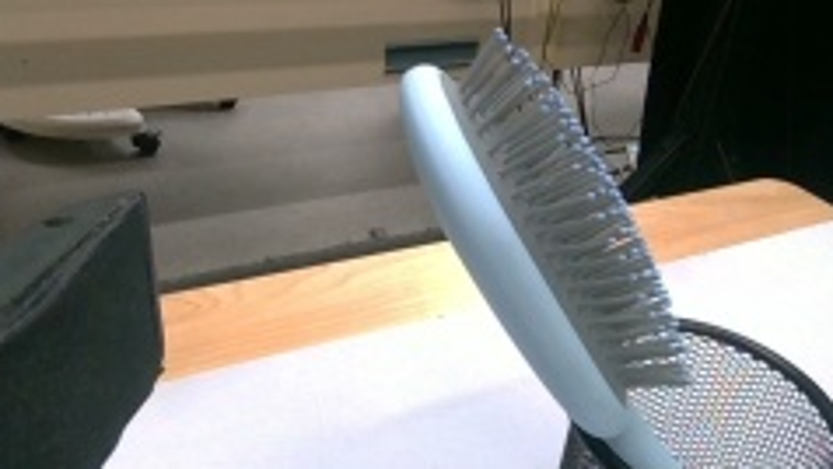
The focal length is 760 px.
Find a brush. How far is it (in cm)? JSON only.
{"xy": [512, 169], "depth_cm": 17.8}
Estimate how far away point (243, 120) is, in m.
2.09
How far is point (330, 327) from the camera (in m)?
0.43
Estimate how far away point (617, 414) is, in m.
0.20
